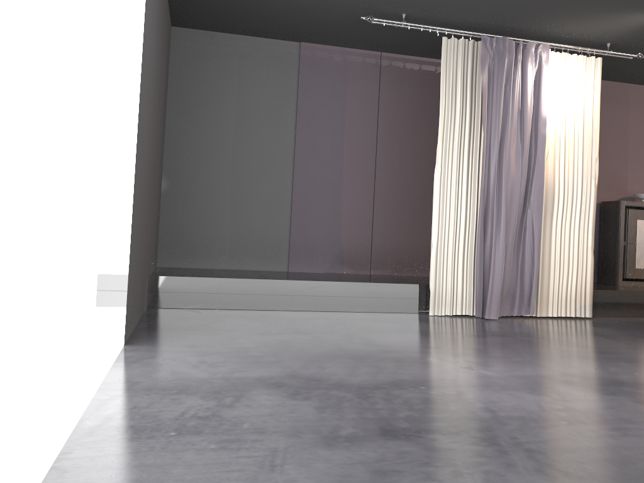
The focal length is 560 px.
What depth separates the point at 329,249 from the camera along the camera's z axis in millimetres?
6584

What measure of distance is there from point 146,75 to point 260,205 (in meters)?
2.70

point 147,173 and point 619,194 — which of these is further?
point 619,194

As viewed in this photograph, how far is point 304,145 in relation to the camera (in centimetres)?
654

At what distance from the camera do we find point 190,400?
252cm

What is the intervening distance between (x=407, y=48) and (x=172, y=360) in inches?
186

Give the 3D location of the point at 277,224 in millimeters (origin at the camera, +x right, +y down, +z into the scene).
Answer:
(-523, 126, 6474)

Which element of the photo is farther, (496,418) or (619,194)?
(619,194)

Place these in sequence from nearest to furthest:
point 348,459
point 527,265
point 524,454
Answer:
point 348,459 → point 524,454 → point 527,265

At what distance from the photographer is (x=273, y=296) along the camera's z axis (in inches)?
213

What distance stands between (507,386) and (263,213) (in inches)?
154

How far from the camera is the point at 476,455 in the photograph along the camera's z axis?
6.79ft

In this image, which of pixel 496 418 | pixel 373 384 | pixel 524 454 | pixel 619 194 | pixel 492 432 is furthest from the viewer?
pixel 619 194

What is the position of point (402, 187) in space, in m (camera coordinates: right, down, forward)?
(0.99, -0.33, 6.80)

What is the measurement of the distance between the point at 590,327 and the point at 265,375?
3726mm

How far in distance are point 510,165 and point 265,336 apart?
3.13 meters

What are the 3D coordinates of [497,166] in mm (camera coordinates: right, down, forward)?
(1763, -479, 5608)

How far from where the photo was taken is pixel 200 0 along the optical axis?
548 cm

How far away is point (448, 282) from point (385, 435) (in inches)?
142

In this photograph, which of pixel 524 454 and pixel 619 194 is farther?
pixel 619 194

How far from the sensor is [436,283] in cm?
565

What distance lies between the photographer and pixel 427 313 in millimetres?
5768

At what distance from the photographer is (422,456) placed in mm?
2030
